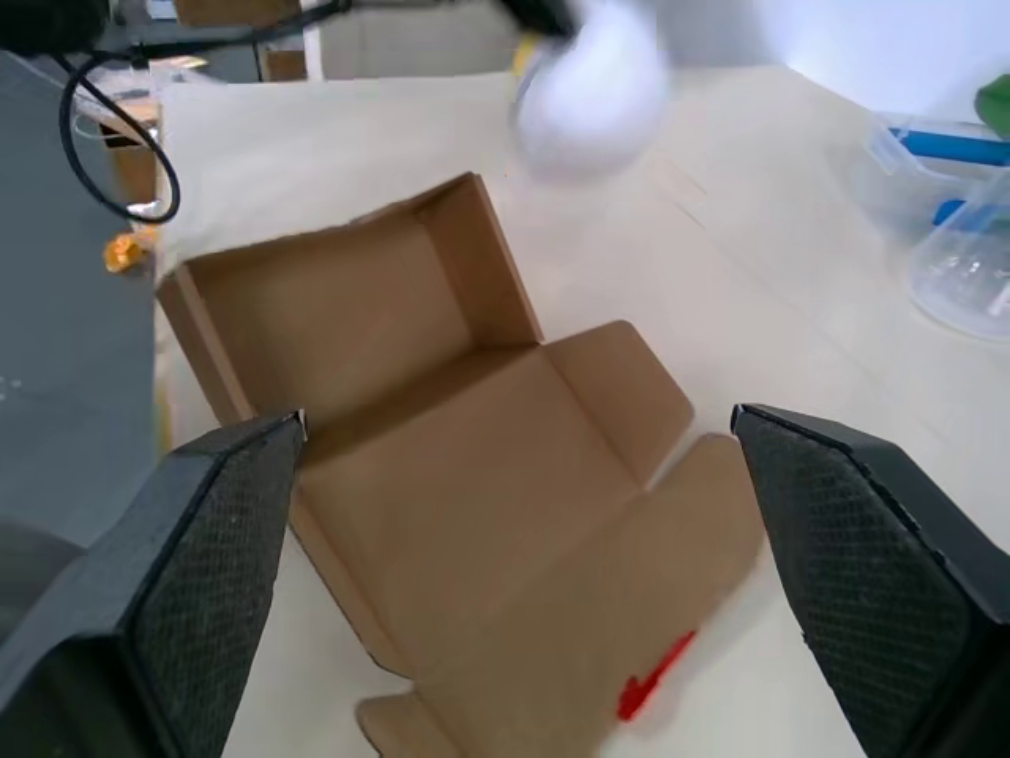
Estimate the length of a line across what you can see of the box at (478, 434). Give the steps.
Real span ≈ 24.1 cm
Endpoints: (374, 215), (615, 723)
Apparent span = sqrt((615 - 374)^2 + (723 - 215)^2) = 562 px
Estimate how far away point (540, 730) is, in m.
0.21
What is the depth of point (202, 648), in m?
0.07
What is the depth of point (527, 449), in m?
0.28
